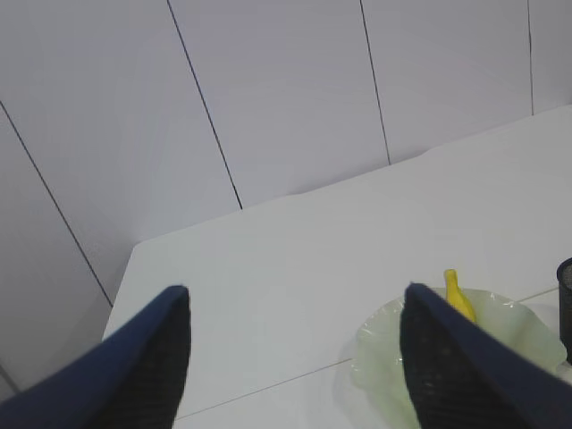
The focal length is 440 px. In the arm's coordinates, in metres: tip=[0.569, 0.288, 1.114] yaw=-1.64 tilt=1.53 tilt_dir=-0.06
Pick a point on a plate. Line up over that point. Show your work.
Plate: at (381, 357)
Where the gripper would land: below the image
Offset right in the image ≈ 0.039 m
Offset up in the image ≈ 0.305 m
Image right, in the arm's axes = (cos(yaw), sin(yaw)) = (cos(-1.64), sin(-1.64)) = (-0.069, -0.998)
Image up, in the arm's axes = (-sin(yaw), cos(yaw)) = (0.998, -0.069)
Move = offset right · image right + offset up · image up = 0.039 · (-0.069, -0.998) + 0.305 · (0.998, -0.069) = (0.302, -0.060) m
New position = tip + move = (0.569, 0.288) + (0.302, -0.060) = (0.871, 0.228) m
Length of the move = √(0.302² + (-0.060)²) = 0.308 m
Lined up before the move (within 0.02 m)? 0.308 ≥ 0.02, so no
